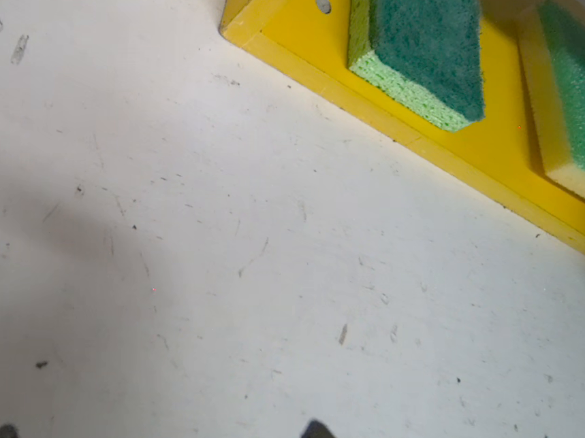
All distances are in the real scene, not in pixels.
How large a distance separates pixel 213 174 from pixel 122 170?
0.04m

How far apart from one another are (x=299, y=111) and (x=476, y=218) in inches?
4.72

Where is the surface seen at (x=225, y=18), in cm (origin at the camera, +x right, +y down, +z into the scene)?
(-2.9, -8.0, 19.1)

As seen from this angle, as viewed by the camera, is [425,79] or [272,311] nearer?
[272,311]

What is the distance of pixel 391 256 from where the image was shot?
0.753 ft

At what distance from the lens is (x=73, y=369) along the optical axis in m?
0.13

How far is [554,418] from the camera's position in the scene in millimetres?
278

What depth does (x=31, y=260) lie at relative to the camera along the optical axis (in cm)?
12.3

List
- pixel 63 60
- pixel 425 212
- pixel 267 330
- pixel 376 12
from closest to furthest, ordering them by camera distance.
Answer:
pixel 63 60, pixel 267 330, pixel 376 12, pixel 425 212

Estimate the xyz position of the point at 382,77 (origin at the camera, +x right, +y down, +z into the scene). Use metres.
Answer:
(0.037, -0.060, 0.223)

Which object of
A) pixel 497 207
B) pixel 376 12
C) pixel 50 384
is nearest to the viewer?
pixel 50 384

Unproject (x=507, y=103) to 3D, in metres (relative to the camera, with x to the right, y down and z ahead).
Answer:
(0.116, -0.064, 0.305)

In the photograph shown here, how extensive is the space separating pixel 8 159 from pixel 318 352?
0.13 m

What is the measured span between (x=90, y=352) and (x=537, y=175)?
26.5cm

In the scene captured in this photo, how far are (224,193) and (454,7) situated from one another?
0.522 ft

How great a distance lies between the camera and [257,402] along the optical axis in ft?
0.54

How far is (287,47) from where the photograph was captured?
7.80 inches

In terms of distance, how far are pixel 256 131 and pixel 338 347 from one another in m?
0.09

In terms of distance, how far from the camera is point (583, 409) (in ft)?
0.97

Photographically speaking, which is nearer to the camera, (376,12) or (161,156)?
(161,156)

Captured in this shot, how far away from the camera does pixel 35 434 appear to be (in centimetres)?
11.6

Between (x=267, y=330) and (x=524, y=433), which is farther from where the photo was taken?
(x=524, y=433)

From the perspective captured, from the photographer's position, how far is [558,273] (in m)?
0.32
